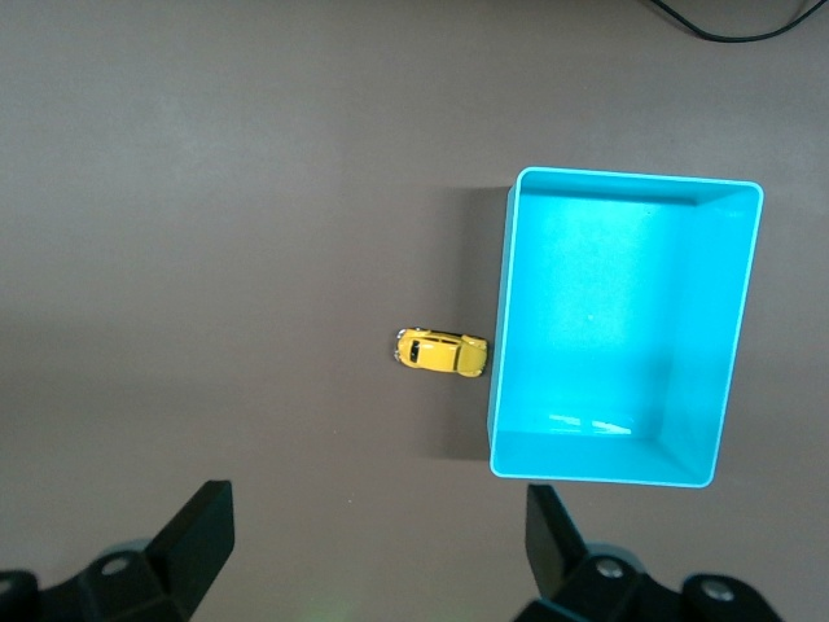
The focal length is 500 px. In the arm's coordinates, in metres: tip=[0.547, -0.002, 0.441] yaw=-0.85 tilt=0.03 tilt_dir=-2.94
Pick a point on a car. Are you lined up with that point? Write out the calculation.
Car: at (441, 354)
Going straight down, the gripper lands at: (411, 308)
Offset right in the image ≈ 0.034 m
Offset up in the image ≈ -0.050 m
Image right, in the arm's axes = (cos(yaw), sin(yaw)) = (cos(-0.85), sin(-0.85)) = (0.660, -0.751)
Image up, in the arm's axes = (-sin(yaw), cos(yaw)) = (0.751, 0.660)
Move = offset right × image right + offset up × image up = 0.034 × (0.660, -0.751) + (-0.050) × (0.751, 0.660) = (-0.015, -0.059) m
Target = tip + move = (0.547, -0.002) + (-0.015, -0.059) = (0.532, -0.061) m
Distance to move = √((-0.015)² + (-0.059)²) = 0.061 m
Lined up (within 0.02 m)? 0.061 ≥ 0.02, so no
